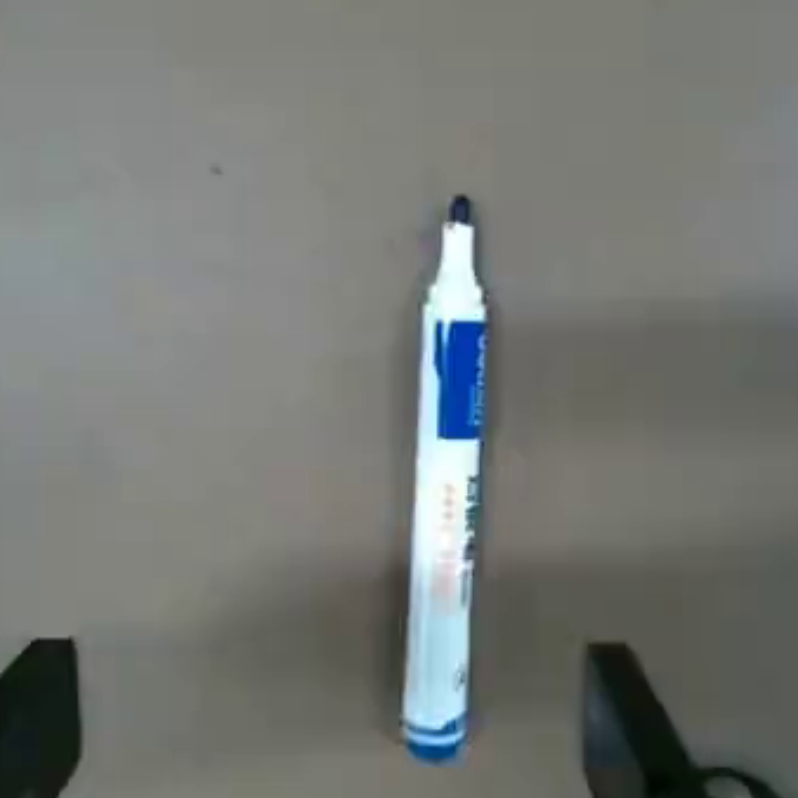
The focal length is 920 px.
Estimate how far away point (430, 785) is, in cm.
23.2
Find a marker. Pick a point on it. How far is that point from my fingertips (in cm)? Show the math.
Where the fingertips would meet: pixel (335, 662), depth ≈ 15.6 cm
Marker: pixel (442, 496), depth ≈ 22.0 cm
Forward = object depth - fingertip depth = 22.0 - 15.6 = 6.4 cm
Right of the fingertips ≈ 2.2 cm
Down from the fingertips ≈ -1.9 cm
Total distance = sqrt(forward^2 + right^2 + down^2) = sqrt(6.4^2 + 2.2^2 + (-1.9)^2) = 7.0 cm
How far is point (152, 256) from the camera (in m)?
0.231
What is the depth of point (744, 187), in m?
0.221
